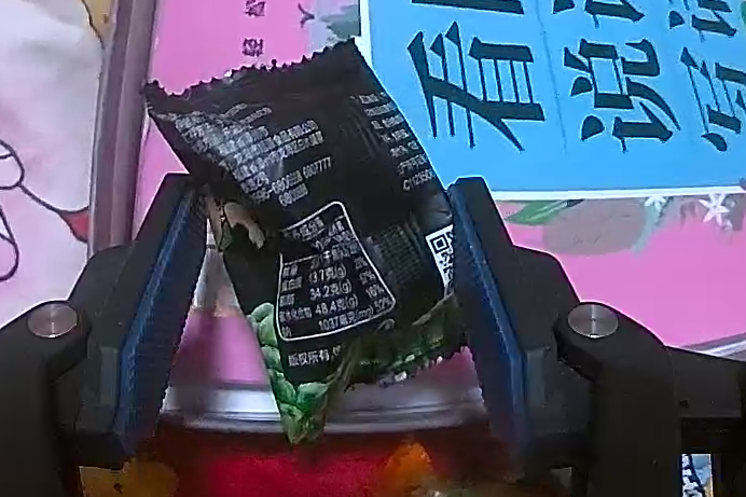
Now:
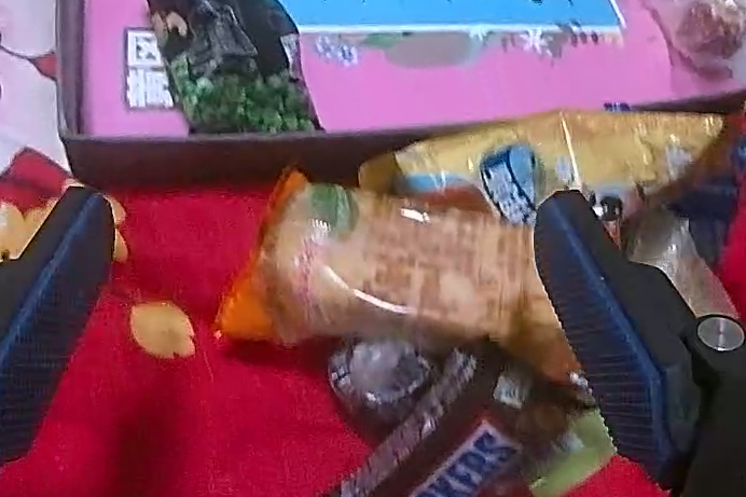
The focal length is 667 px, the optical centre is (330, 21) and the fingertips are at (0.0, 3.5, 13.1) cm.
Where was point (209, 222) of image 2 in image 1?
[288, 488]
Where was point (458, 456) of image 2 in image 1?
out of view
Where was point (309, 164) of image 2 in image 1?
[437, 437]
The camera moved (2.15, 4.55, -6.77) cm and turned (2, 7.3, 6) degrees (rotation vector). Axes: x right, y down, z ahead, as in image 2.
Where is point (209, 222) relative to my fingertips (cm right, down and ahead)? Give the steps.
Match in image 1: (288, 488)
Lens distortion: too large to triangulate
Depth by eye: about 17.3 cm
Right of the camera: about -3.3 cm
Down from the camera: about 5.4 cm
From the fingertips = (right, down, depth) - fingertips = (-3.3, 5.4, 17.3) - (0.0, 3.5, 13.1) = (-3.3, 1.9, 4.2) cm
Between the fingers? no
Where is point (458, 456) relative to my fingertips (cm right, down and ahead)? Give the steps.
Match in image 1: out of view, so can't triangulate
Depth by eye: about 12.7 cm
Right of the camera: about 2.9 cm
Down from the camera: about 9.9 cm
From the fingertips = (right, down, depth) - fingertips = (2.9, 9.9, 12.7) - (0.0, 3.5, 13.1) = (2.9, 6.4, -0.4) cm
Between the fingers? no
